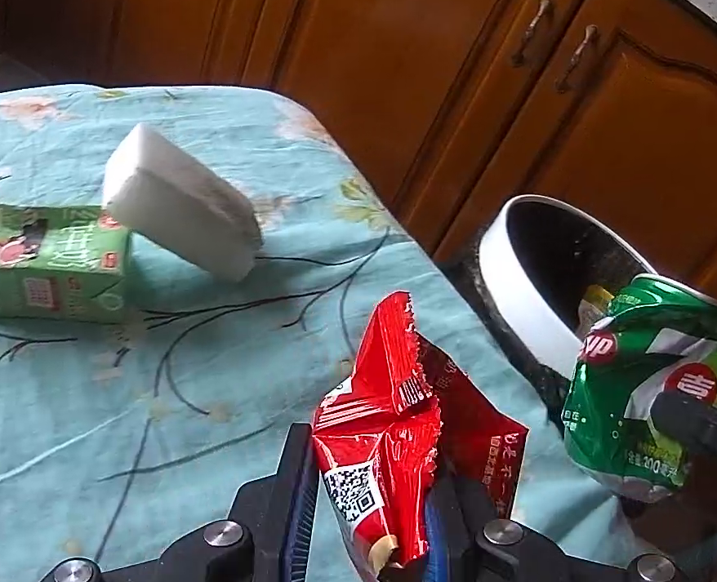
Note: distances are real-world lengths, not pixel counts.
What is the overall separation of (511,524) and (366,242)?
10.35 inches

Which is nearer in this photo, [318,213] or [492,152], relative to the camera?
[318,213]

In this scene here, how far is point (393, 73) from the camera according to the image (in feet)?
2.528

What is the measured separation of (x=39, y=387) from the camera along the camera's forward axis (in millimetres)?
189

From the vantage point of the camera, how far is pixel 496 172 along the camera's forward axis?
0.784m

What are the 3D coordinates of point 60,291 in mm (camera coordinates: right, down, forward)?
(-133, 0, 205)

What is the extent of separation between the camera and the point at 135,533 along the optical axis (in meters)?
0.165

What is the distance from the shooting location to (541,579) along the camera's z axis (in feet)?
0.216

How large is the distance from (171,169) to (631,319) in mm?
215

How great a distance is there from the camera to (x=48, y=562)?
5.56 inches

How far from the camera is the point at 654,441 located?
0.200 meters

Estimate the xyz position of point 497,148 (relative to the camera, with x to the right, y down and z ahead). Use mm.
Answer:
(214, -219, 761)

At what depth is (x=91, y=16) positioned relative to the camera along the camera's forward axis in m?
0.975

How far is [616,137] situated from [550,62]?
14.4 centimetres

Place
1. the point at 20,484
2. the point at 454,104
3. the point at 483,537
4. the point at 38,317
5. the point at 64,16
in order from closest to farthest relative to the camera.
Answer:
the point at 483,537
the point at 20,484
the point at 38,317
the point at 454,104
the point at 64,16

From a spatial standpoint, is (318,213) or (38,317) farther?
(318,213)

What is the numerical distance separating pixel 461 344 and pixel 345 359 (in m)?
0.075

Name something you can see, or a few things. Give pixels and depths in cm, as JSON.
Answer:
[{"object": "crumpled red wrapper", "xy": [397, 446], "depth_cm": 10.5}, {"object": "green carton", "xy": [46, 266], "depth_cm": 19.5}, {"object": "white block", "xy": [184, 209], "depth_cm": 22.7}]
